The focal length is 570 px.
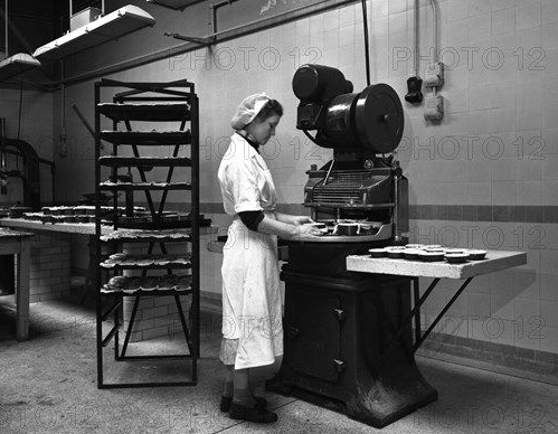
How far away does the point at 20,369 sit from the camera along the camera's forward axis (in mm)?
3952

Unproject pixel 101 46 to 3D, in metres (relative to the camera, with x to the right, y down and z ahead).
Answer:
(-2.33, -2.23, 7.44)

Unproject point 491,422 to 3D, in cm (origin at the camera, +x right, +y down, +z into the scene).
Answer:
(113, 109, 303)

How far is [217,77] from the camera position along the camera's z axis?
5.85 metres

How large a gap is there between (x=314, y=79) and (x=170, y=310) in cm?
248

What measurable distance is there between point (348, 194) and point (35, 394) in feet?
7.41

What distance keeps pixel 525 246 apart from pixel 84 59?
6.35 meters

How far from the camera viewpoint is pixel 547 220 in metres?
3.62

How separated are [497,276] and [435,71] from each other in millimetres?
1490

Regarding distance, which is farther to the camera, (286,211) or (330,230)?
(286,211)

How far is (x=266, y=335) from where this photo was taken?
298 cm

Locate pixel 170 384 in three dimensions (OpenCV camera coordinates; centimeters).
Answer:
(-68, 105, 357)

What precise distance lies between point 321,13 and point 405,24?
87 cm

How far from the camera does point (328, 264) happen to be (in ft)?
10.2

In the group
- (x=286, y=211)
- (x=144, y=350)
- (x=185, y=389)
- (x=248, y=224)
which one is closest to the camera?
(x=248, y=224)

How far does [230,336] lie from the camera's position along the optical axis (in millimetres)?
3022

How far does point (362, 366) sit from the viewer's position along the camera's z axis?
9.95 feet

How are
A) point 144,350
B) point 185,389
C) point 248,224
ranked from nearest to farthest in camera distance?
1. point 248,224
2. point 185,389
3. point 144,350

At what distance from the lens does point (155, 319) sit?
468 cm

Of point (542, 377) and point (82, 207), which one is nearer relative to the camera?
point (542, 377)

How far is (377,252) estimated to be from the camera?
2.86 m

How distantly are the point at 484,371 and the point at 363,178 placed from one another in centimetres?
169

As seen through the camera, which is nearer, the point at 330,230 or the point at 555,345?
the point at 330,230
